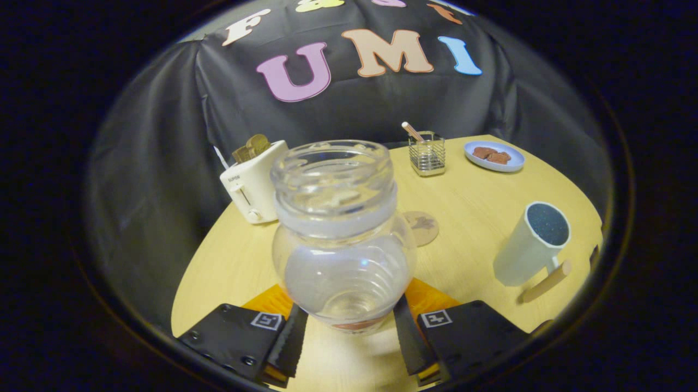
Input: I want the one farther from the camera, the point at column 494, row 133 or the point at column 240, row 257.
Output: the point at column 494, row 133
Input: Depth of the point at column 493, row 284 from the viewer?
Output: approx. 159 millimeters
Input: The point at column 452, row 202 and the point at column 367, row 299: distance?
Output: approx. 309 millimeters
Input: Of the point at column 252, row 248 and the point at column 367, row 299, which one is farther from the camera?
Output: the point at column 252, row 248
